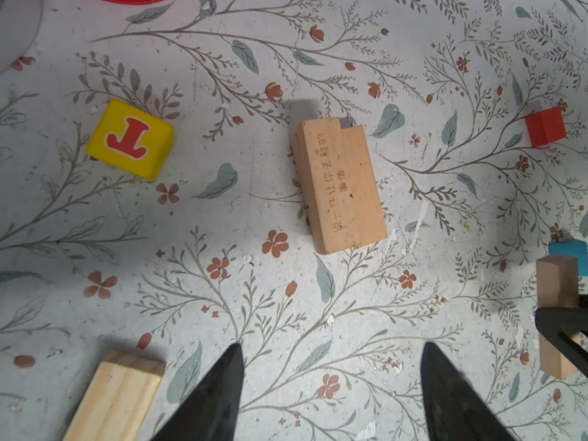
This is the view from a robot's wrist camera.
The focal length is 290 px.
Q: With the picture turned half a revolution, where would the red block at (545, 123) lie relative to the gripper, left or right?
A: Left.
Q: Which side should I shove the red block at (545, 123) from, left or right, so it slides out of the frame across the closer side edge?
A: Left.
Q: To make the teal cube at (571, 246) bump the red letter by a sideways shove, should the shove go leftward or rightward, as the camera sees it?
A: Leftward.
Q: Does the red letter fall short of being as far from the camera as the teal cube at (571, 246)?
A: Yes.
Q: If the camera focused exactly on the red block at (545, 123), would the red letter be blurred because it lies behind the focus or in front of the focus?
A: In front of the focus.
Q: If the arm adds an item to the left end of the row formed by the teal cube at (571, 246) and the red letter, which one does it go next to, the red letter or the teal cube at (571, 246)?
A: The red letter.
